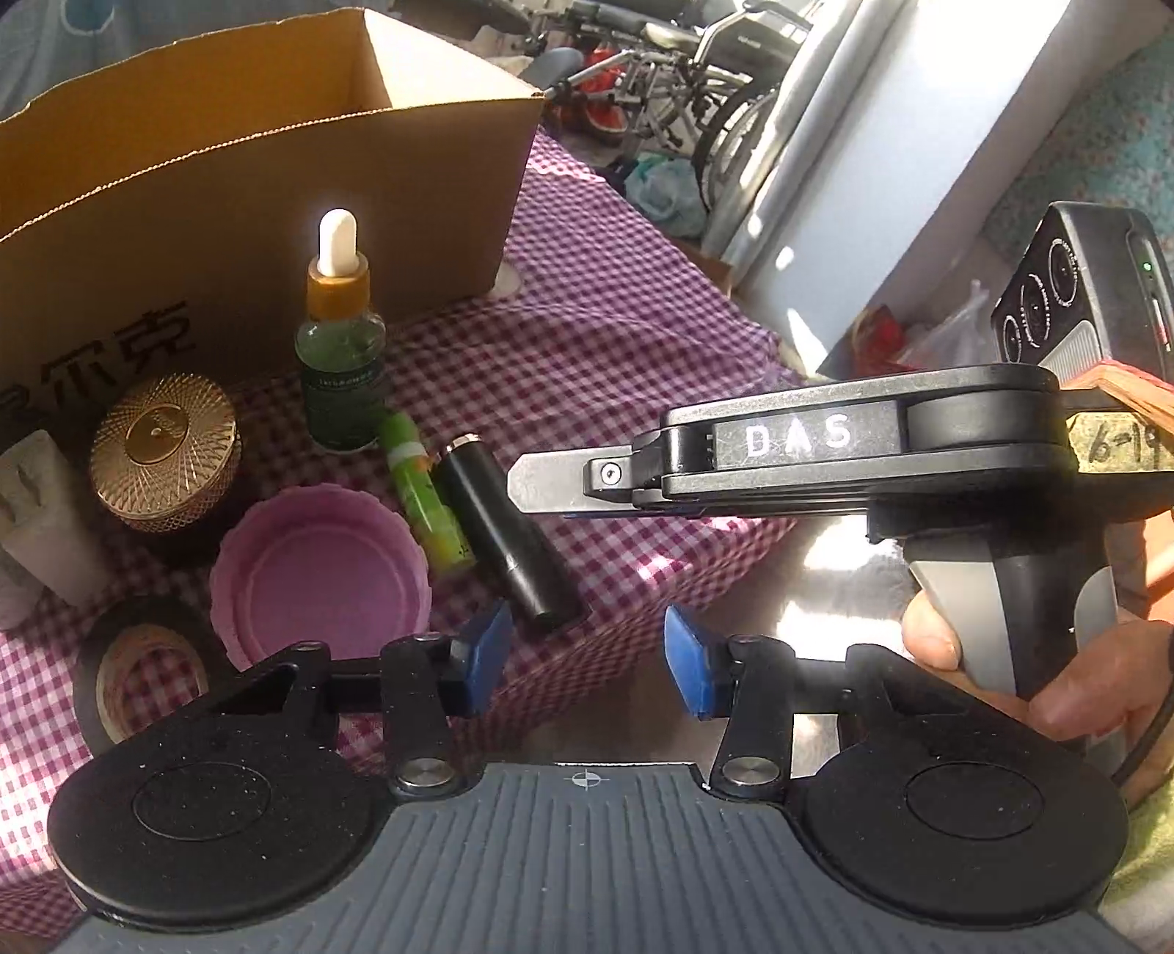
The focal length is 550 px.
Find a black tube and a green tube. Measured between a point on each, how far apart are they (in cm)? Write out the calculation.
Black tube: at (507, 535), depth: about 17.8 cm
Green tube: at (430, 500), depth: about 17.9 cm
Gap in the image plane: about 2.9 cm
Depth gap = 17.9 - 17.8 = 0.1 cm
Distance = sqrt(gap in the image plane^2 + depth gap^2) = sqrt(2.9^2 + 0.1^2) = 2.9 cm
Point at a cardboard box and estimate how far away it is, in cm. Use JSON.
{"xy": [257, 183], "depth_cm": 13.1}
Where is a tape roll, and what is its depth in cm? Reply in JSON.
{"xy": [139, 674], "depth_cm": 12.2}
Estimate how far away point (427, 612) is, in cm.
15.3
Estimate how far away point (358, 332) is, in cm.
15.5
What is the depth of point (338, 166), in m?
0.148
